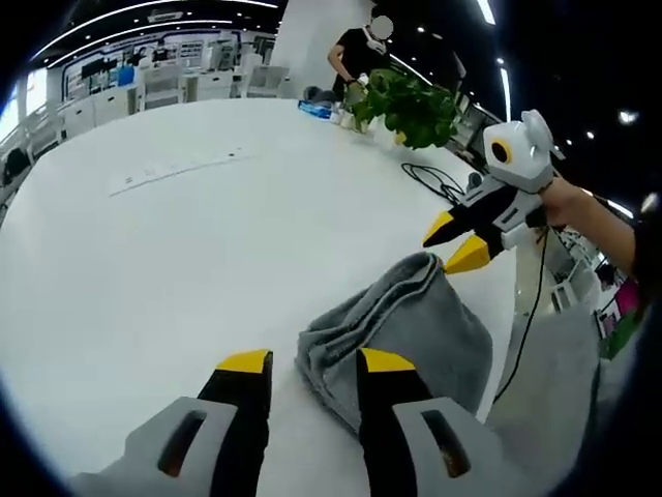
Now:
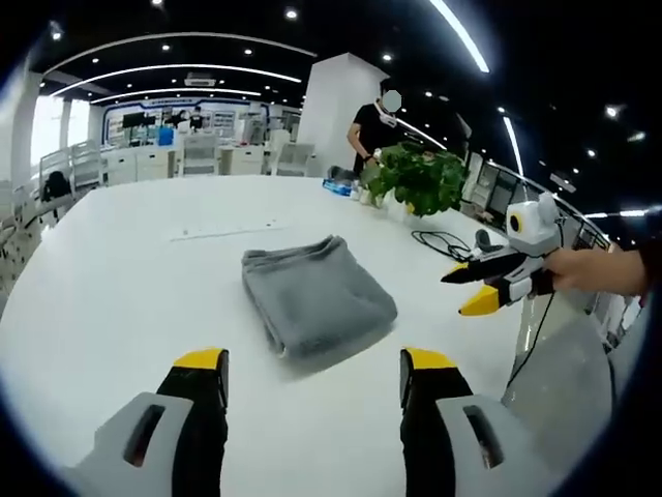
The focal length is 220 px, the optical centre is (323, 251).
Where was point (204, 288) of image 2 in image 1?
[149, 259]
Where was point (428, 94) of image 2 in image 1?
[420, 30]
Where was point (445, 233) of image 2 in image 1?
[437, 170]
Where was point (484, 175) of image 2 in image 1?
[468, 116]
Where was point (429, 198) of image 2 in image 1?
[425, 130]
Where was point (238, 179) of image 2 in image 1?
[203, 105]
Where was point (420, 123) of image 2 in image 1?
[407, 56]
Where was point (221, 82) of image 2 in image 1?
[189, 13]
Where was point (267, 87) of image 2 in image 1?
[239, 14]
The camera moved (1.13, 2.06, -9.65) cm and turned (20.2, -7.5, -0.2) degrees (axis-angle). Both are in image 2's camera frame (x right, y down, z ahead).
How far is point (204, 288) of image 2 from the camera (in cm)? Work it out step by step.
In image 1: (149, 259)
Lens distortion: too large to triangulate
Depth ~ 29.1 cm
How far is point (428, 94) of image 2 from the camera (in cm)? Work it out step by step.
In image 1: (420, 30)
Lens distortion: too large to triangulate
Depth ~ 325.8 cm
